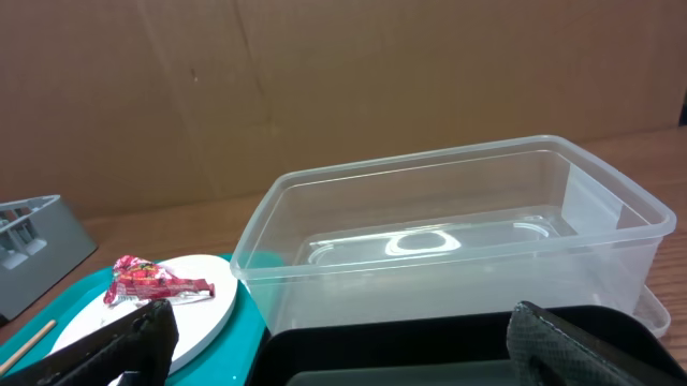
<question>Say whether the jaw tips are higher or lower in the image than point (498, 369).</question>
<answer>In the image, the jaw tips appear higher than point (498, 369).</answer>
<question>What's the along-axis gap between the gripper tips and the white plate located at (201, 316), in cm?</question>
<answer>Approximately 20.2 centimetres.</answer>
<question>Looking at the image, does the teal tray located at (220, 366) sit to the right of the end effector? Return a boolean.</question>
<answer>False</answer>
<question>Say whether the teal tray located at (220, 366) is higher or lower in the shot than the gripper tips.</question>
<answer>The teal tray located at (220, 366) is lower in the shot.</answer>
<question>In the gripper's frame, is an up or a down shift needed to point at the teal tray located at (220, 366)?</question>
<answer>For pointing at the teal tray located at (220, 366), the required vertical shift in the gripper's frame is down.</answer>
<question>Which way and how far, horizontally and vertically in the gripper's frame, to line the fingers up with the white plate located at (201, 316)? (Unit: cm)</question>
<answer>You'd move 14.7 centimetres to the left and 19.8 centimetres down.</answer>
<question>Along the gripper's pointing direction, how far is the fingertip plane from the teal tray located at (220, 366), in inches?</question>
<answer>Roughly 5.8 inches.</answer>
